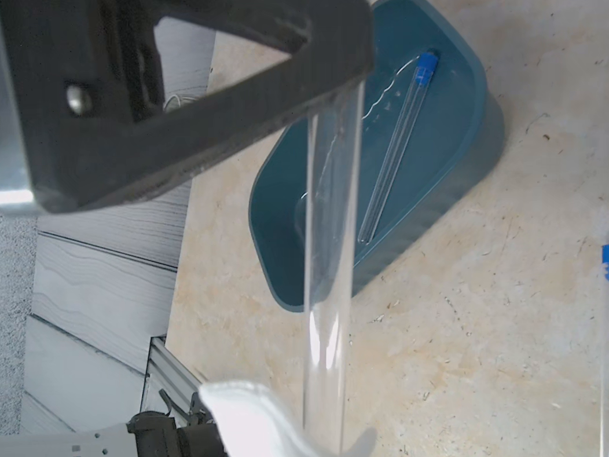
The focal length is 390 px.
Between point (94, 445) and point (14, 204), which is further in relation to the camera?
point (94, 445)

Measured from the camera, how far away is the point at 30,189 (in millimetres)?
72

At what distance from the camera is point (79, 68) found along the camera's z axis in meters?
0.074

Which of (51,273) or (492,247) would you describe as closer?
(492,247)

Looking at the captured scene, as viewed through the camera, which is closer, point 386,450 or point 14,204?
point 14,204

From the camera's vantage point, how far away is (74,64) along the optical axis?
7.3cm

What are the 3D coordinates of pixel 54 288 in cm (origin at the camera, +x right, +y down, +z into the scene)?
(-41.1, 9.3, 62.0)

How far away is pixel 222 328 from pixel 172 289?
0.226m

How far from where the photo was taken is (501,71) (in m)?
0.317

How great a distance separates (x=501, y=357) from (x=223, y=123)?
26.9 centimetres

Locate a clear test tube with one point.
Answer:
(331, 275)

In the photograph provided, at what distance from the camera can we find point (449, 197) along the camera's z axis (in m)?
0.297

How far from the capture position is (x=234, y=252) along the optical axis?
0.552 metres

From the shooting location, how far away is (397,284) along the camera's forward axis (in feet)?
1.149

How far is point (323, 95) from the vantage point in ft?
0.307

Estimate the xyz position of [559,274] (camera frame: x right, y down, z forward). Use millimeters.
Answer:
(168, 30, 260)

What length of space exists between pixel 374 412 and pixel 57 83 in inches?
13.56

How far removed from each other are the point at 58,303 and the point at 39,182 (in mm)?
674
